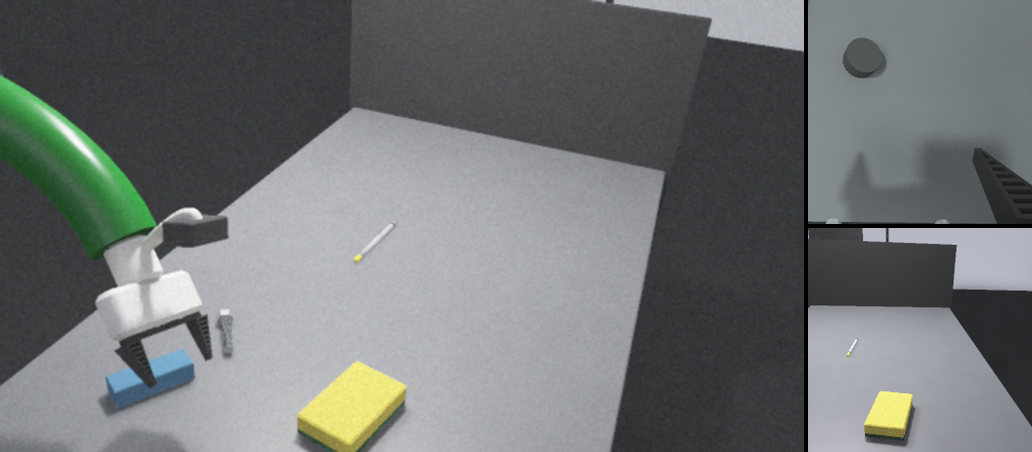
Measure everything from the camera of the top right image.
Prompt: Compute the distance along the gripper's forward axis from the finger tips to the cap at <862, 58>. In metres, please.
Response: 0.120 m from the fingertips.

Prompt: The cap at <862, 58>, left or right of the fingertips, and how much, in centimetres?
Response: Something like 2.4 cm left.

